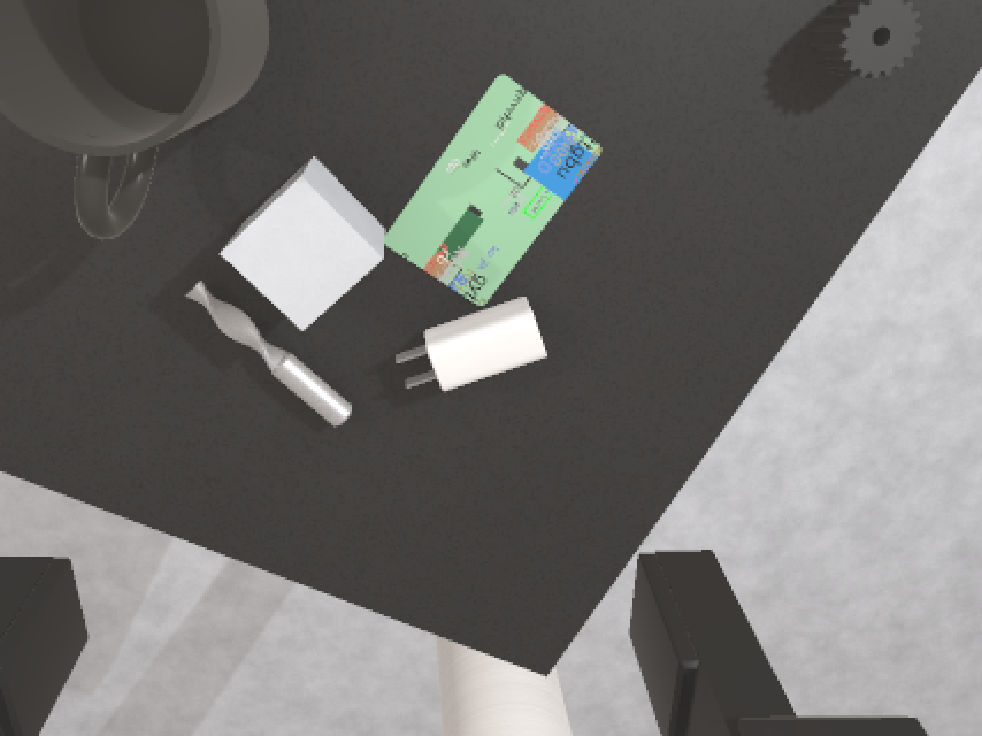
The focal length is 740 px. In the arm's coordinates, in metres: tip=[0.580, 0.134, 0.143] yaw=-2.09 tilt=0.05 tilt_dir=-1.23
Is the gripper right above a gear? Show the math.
Gear: pixel (865, 35)
Going straight down, the gripper lands at: (384, 202)
Gap right in the image ≈ 0.181 m
Gap up in the image ≈ 0.066 m
Image right, in the arm's axes = (cos(yaw), sin(yaw)) = (cos(-2.09), sin(-2.09)) = (-0.496, -0.868)
Image up, in the arm's axes = (-sin(yaw), cos(yaw)) = (0.868, -0.496)
Move = gap right × image right + gap up × image up = 0.181 × (-0.496, -0.868) + 0.066 × (0.868, -0.496) = (-0.032, -0.190) m
Target = tip + move = (0.580, 0.134) + (-0.032, -0.190) = (0.548, -0.056) m
Length of the move = √((-0.032)² + (-0.190)²) = 0.193 m
Lined up (within 0.02 m)? 0.193 ≥ 0.02, so no
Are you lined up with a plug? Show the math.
Plug: pixel (479, 346)
Going straight down, the gripper lands at: (384, 202)
Gap right in the image ≈ 0.039 m
Gap up in the image ≈ -0.056 m
Image right, in the arm's axes = (cos(yaw), sin(yaw)) = (cos(-2.09), sin(-2.09)) = (-0.496, -0.868)
Image up, in the arm's axes = (-sin(yaw), cos(yaw)) = (0.868, -0.496)
Move = gap right × image right + gap up × image up = 0.039 × (-0.496, -0.868) + (-0.056) × (0.868, -0.496) = (-0.068, -0.006) m
Target = tip + move = (0.580, 0.134) + (-0.068, -0.006) = (0.512, 0.128) m
Length of the move = √((-0.068)² + (-0.006)²) = 0.068 m
Lined up (within 0.02 m)? 0.068 ≥ 0.02, so no
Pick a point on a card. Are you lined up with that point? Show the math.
Card: pixel (493, 192)
Going straight down, the gripper lands at: (384, 202)
Gap right in the image ≈ 0.046 m
Gap up in the image ≈ 0.004 m
Image right, in the arm's axes = (cos(yaw), sin(yaw)) = (cos(-2.09), sin(-2.09)) = (-0.496, -0.868)
Image up, in the arm's axes = (-sin(yaw), cos(yaw)) = (0.868, -0.496)
Move = gap right × image right + gap up × image up = 0.046 × (-0.496, -0.868) + 0.004 × (0.868, -0.496) = (-0.019, -0.042) m
Target = tip + move = (0.580, 0.134) + (-0.019, -0.042) = (0.561, 0.092) m
Length of the move = √((-0.019)² + (-0.042)²) = 0.046 m
Lined up (within 0.02 m)? 0.046 ≥ 0.02, so no
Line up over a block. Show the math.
Block: pixel (307, 244)
Going straight down, the gripper lands at: (384, 202)
Gap right in the image ≈ -0.028 m
Gap up in the image ≈ -0.006 m
Image right, in the arm's axes = (cos(yaw), sin(yaw)) = (cos(-2.09), sin(-2.09)) = (-0.496, -0.868)
Image up, in the arm's axes = (-sin(yaw), cos(yaw)) = (0.868, -0.496)
Move = gap right × image right + gap up × image up = -0.028 × (-0.496, -0.868) + (-0.006) × (0.868, -0.496) = (0.009, 0.027) m
Target = tip + move = (0.580, 0.134) + (0.009, 0.027) = (0.589, 0.161) m
Length of the move = √(0.009² + 0.027²) = 0.028 m
Already lined up (within 0.02 m)? 0.028 ≥ 0.02, so no
